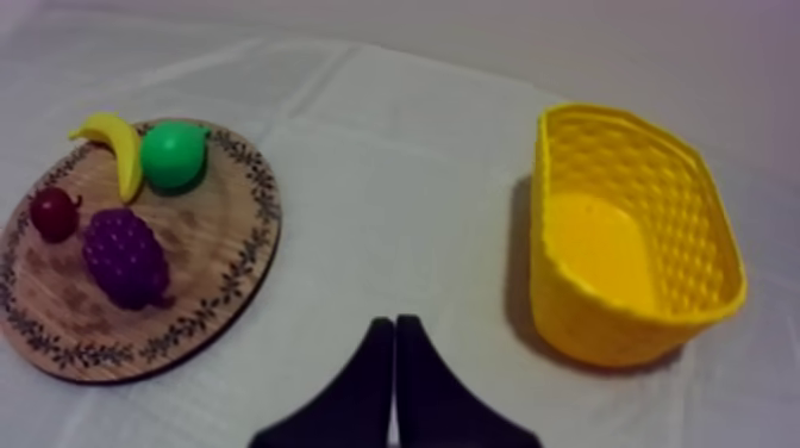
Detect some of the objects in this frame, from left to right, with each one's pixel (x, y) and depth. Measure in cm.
red toy cherry: [52, 212], 32.4 cm
yellow toy banana: [108, 129], 39.0 cm
purple toy grapes: [124, 256], 29.2 cm
green toy fruit: [173, 154], 36.5 cm
round wooden plate: [219, 238], 36.3 cm
yellow plastic basket: [635, 254], 41.1 cm

